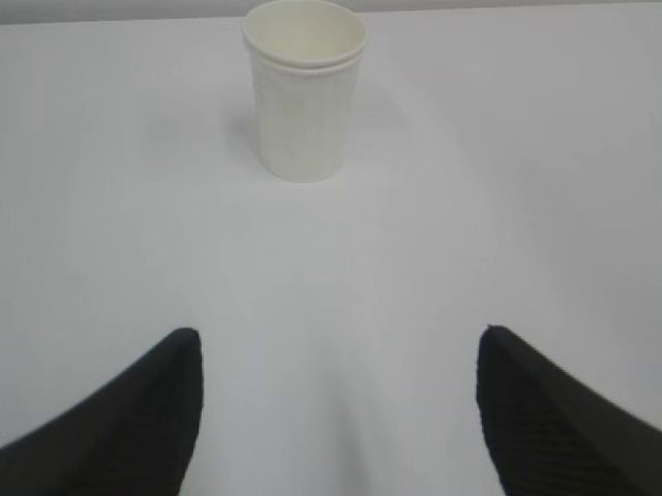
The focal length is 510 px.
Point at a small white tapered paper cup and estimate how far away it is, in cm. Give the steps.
Location: (304, 87)
Edges: (253, 91), (353, 91)
Size in the image = 353 - 253 = 100 px
True size ≈ 5.4 cm
Distance from the camera = focal length * true size / size in the image = 510 * 5.4 / 100 = 27.5 cm
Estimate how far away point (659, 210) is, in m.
0.316
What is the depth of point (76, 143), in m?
0.326
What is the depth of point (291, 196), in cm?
30.5
